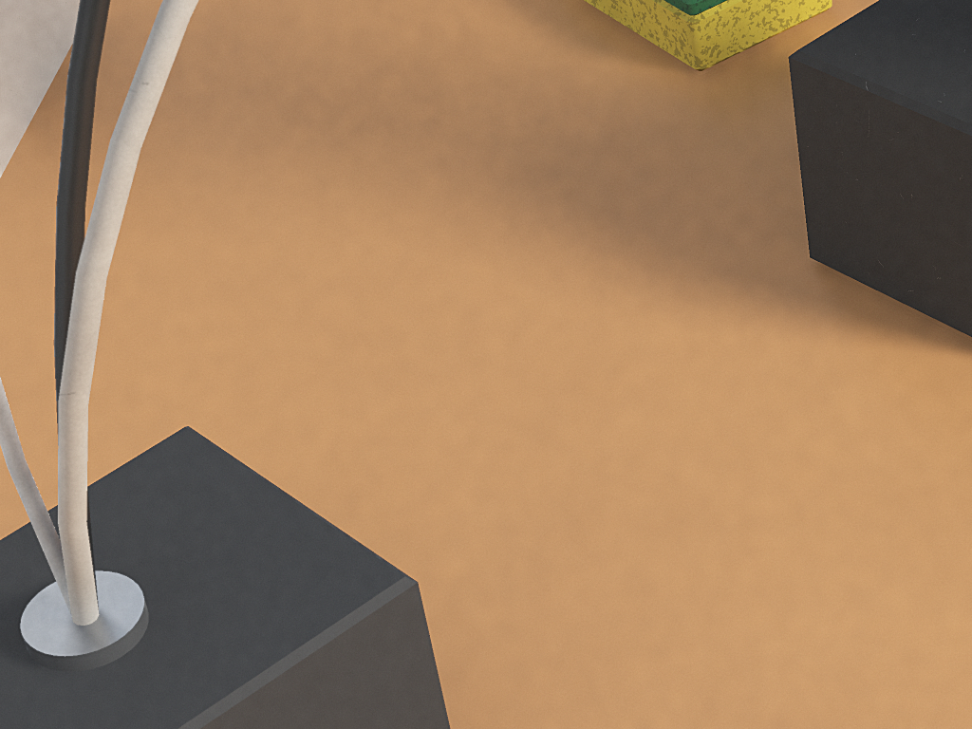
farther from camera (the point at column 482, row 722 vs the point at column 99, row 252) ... The point at column 482, row 722
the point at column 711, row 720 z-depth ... 74.2 cm
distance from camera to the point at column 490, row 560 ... 80.5 cm
